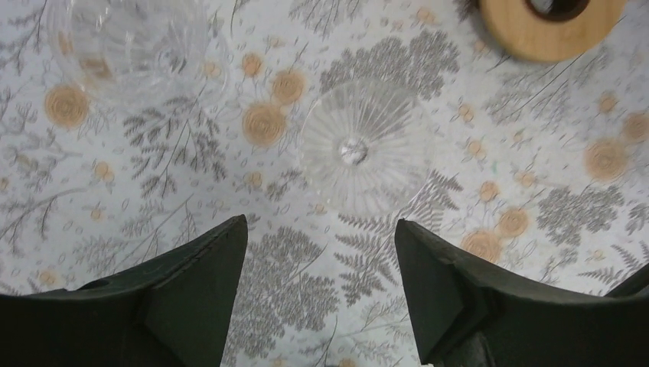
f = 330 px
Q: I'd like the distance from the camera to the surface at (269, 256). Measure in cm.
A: Approximately 31.2 cm.
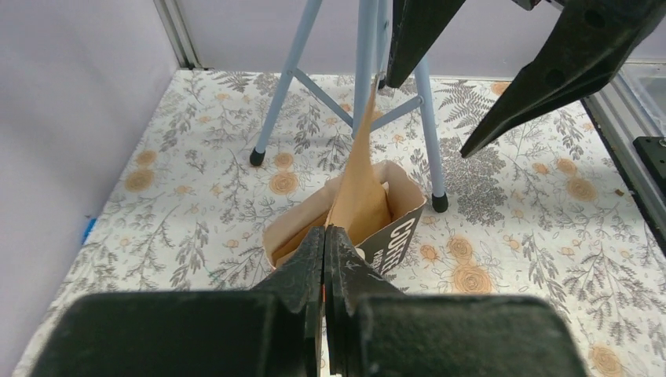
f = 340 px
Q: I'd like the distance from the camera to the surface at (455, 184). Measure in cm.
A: Approximately 46.2 cm.
